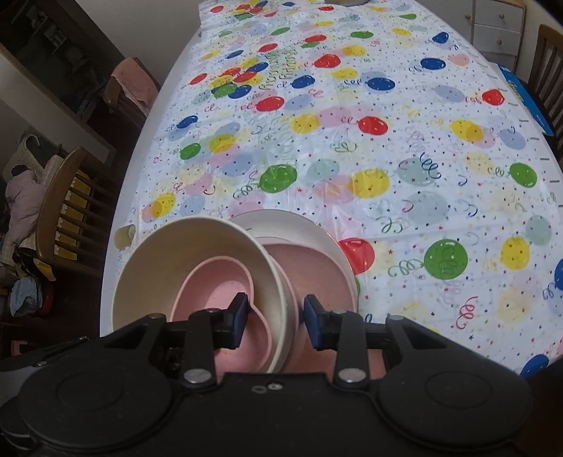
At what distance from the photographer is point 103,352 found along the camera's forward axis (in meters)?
0.057

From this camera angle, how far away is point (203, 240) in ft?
0.489

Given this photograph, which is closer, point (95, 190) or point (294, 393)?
point (294, 393)

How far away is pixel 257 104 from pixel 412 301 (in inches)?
15.29

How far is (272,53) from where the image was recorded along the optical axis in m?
0.473

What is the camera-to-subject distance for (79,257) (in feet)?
4.759

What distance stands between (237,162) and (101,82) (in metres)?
3.184

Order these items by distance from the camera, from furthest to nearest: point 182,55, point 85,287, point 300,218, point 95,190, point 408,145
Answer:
point 95,190
point 85,287
point 182,55
point 408,145
point 300,218

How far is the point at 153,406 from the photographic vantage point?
0.043m

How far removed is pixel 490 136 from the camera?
0.253 meters

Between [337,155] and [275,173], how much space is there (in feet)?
0.282

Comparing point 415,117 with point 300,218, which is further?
point 415,117

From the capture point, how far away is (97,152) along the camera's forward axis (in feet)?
5.911

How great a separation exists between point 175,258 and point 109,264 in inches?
13.45

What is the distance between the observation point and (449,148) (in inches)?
10.69

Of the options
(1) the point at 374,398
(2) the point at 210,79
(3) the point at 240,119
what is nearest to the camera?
(1) the point at 374,398

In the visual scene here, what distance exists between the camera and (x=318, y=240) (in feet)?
0.835

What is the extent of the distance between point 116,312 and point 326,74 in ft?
1.516

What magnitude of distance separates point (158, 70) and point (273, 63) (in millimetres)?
991

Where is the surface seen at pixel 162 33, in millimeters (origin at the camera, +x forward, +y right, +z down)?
(860, -539, -973)

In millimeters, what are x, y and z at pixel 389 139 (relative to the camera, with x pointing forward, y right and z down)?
(305, 149, -132)

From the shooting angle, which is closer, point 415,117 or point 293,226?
point 293,226

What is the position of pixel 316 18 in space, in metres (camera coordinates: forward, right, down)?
(0.495, 0.104, -0.575)
